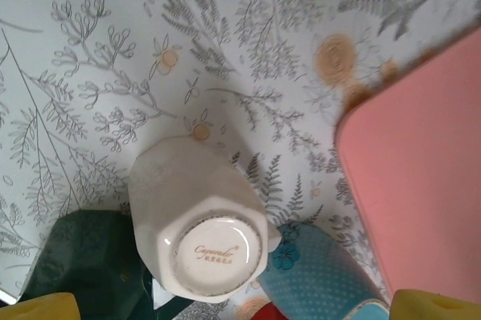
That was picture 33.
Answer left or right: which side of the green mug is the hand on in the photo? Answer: right
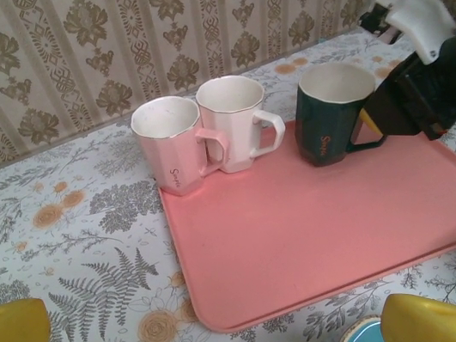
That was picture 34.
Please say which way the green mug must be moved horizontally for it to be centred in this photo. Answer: left
